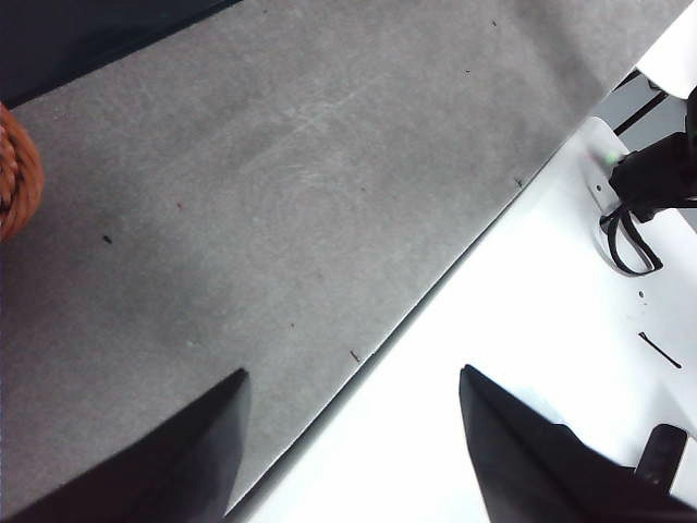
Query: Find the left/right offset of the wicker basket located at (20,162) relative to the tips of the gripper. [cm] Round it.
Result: left 14 cm
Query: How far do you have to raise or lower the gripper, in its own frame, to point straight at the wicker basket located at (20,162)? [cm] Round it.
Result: up 4 cm
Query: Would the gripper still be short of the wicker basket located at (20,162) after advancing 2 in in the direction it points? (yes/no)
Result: yes
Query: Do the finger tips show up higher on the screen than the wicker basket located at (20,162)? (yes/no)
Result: no
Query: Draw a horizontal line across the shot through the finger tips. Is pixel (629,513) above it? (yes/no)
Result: no
